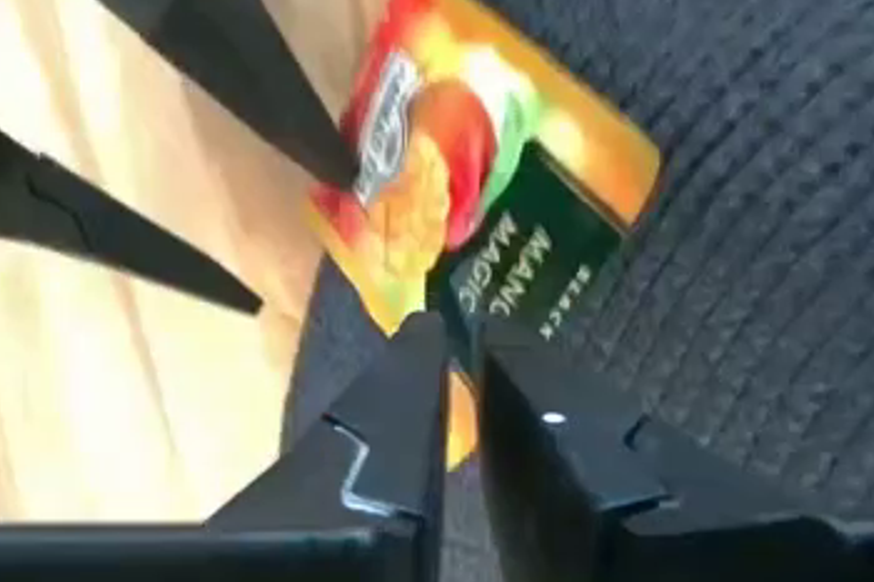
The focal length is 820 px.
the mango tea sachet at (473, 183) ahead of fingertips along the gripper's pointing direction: 0.046 meters
